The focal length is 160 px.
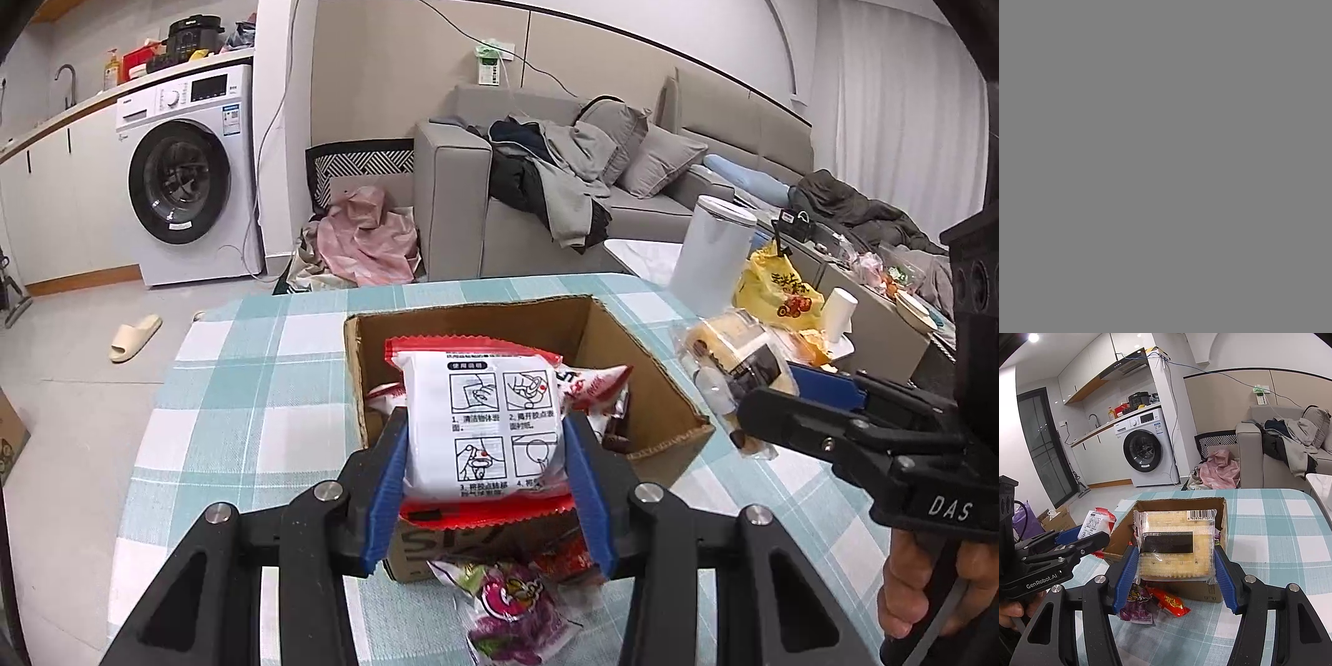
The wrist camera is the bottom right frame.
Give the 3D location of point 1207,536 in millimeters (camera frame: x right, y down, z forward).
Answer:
(33, 29, 119)

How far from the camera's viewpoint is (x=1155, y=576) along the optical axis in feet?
0.364

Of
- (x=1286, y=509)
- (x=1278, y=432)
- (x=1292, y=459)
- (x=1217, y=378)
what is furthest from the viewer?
(x=1217, y=378)

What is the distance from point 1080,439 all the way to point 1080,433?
0.459m

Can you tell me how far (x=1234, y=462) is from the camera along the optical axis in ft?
5.866

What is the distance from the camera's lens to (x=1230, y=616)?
0.182 metres

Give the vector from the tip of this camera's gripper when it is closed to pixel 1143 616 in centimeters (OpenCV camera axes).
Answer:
(-5.0, 15.0, 8.3)

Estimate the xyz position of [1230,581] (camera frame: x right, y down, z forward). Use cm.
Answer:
(3.4, 4.3, 7.0)

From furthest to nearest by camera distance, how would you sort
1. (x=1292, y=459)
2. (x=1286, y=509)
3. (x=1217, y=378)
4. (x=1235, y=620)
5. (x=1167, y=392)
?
(x=1217, y=378)
(x=1167, y=392)
(x=1292, y=459)
(x=1286, y=509)
(x=1235, y=620)

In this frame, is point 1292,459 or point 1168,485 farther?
point 1168,485

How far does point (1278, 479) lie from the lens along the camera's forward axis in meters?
1.097

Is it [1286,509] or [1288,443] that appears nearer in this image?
[1286,509]

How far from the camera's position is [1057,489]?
7.549 feet

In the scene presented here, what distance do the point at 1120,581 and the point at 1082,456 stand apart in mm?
2913

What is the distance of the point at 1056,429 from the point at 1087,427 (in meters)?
0.717

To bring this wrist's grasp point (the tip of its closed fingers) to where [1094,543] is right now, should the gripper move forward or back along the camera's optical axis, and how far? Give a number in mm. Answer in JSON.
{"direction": "forward", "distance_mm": 36}

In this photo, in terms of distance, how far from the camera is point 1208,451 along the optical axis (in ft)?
6.885

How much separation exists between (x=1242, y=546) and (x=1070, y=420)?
10.688ft

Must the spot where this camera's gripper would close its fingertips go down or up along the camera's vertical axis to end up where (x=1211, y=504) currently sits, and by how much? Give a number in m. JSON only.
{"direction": "up", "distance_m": 0.035}

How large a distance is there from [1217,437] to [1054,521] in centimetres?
219.8

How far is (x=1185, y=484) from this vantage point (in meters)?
1.693

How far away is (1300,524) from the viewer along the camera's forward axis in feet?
0.933

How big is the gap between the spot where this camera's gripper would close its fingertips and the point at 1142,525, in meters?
0.037

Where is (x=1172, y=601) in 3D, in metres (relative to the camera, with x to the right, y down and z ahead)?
(0.008, 0.142, 0.185)

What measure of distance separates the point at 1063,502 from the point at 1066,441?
3.639 feet

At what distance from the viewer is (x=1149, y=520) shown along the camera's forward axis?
0.132 metres

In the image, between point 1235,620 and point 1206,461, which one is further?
point 1206,461
